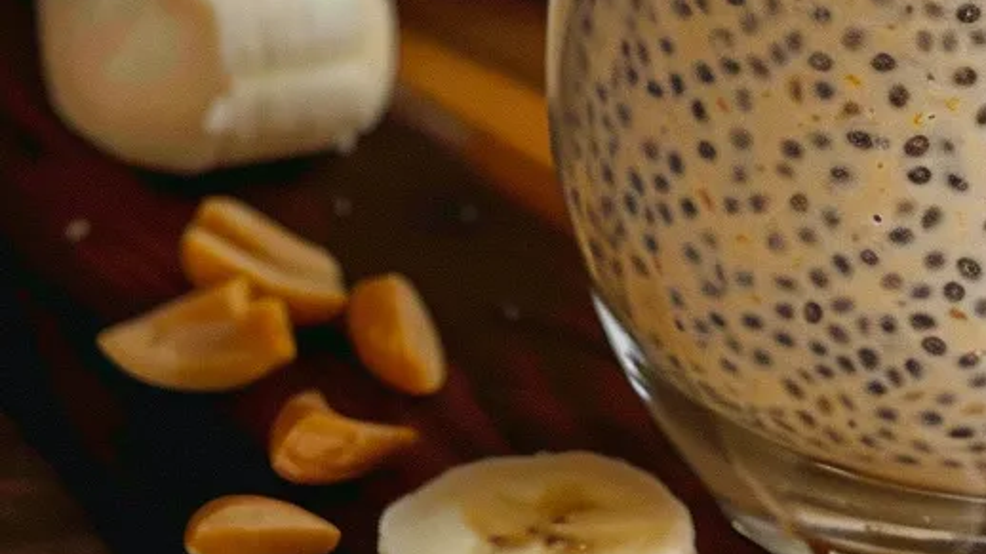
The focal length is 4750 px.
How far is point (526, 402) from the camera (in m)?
0.446
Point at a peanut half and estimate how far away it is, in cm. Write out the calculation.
Position in the image: (204, 341)
Opposite edges: (101, 353), (290, 330)
Span in pixels = sqrt((290 - 101)^2 + (353 - 330)^2) = 190 px
Actual span: about 1.8 cm
Distance from the camera = focal length * actual span / span in pixels = 4750 * 1.8 / 190 = 45.0 cm
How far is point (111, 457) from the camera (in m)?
0.442
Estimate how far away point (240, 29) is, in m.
0.471
